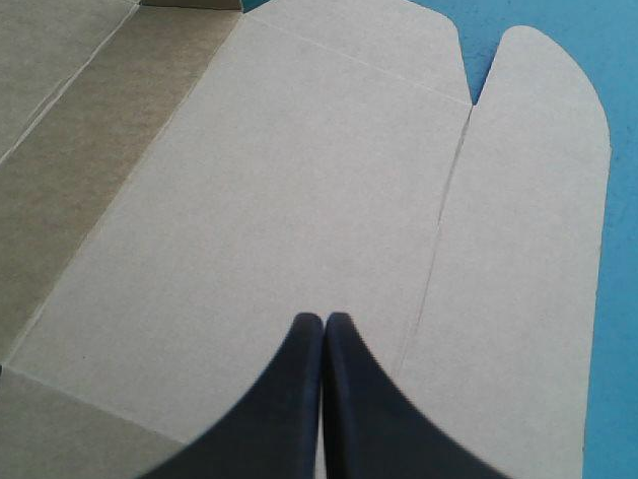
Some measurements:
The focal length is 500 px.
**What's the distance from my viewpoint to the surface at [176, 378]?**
Approximately 26.3 cm

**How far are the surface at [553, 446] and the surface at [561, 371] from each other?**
Approximately 4.0 cm

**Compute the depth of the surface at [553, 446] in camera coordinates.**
Approximately 26.5 cm

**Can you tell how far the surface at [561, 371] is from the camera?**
Approximately 28.3 cm

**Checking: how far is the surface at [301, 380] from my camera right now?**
Approximately 8.9 cm

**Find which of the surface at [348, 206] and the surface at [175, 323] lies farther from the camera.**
The surface at [348, 206]

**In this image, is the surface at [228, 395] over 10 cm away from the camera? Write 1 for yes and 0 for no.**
1

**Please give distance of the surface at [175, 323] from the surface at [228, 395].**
Approximately 4.9 cm

